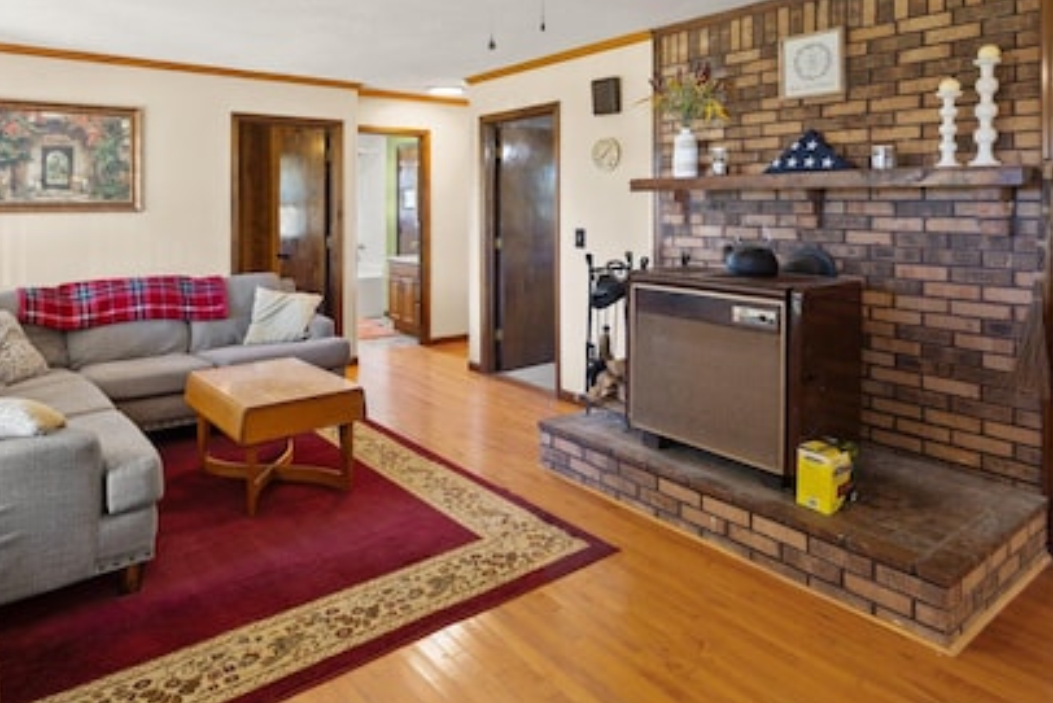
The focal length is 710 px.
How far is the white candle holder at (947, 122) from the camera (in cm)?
296.1
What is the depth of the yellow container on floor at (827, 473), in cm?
264.8
